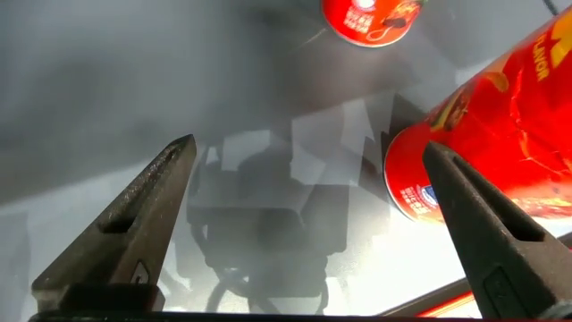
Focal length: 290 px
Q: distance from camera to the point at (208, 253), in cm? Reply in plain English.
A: From the lens, the point at (208, 253) is about 16.2 centimeters away.
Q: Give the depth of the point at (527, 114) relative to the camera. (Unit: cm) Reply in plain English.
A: Judging by eye, the point at (527, 114) is 8.3 centimeters from the camera.
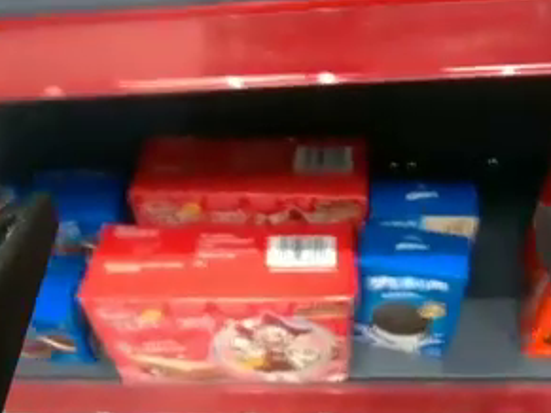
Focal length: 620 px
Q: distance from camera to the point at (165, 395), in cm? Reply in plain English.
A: From the lens, the point at (165, 395) is about 64.1 centimeters away.
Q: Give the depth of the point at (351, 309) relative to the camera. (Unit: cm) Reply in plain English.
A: Judging by eye, the point at (351, 309) is 53.0 centimeters from the camera.
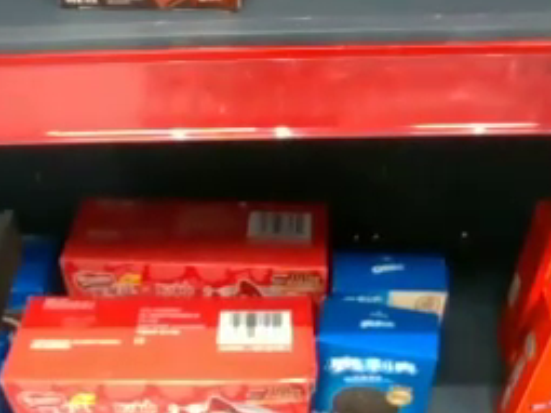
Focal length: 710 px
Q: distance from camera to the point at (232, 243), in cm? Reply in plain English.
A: From the lens, the point at (232, 243) is about 63.0 centimeters away.
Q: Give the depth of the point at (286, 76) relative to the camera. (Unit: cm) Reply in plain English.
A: Judging by eye, the point at (286, 76) is 33.1 centimeters from the camera.
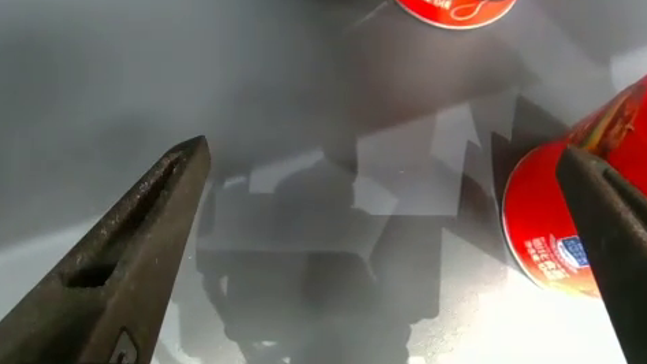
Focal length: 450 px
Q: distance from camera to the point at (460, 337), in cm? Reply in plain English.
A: From the lens, the point at (460, 337) is about 16.3 centimeters away.
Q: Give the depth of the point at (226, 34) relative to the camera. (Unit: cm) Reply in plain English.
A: Judging by eye, the point at (226, 34) is 19.4 centimeters from the camera.
